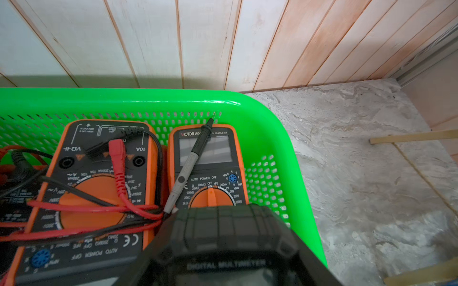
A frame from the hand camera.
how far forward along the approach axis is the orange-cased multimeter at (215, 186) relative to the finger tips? Roughly 0.062 metres.
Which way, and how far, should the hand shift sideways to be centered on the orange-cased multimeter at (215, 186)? 0.009 metres left.
